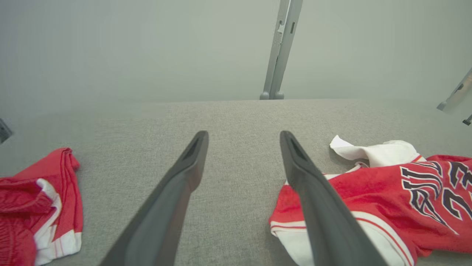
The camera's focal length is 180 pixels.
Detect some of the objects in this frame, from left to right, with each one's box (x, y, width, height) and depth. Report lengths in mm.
- gray metal post: [260, 0, 43, 99], 624 mm
- red and white garment: [269, 136, 203, 130], 176 mm

